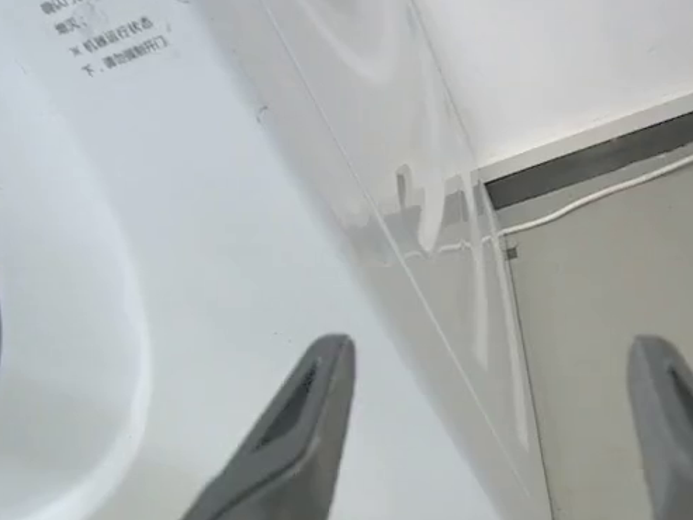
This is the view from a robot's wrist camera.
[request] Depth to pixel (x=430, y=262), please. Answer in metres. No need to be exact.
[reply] Around 0.40 m
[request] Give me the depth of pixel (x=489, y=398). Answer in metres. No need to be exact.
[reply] Around 0.42 m
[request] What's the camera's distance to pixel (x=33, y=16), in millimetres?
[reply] Around 227 mm
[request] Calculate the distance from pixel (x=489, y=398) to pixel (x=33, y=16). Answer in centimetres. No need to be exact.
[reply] Around 31 cm
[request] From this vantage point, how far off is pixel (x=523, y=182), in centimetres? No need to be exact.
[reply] Around 83 cm
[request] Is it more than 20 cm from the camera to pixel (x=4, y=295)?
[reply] Yes
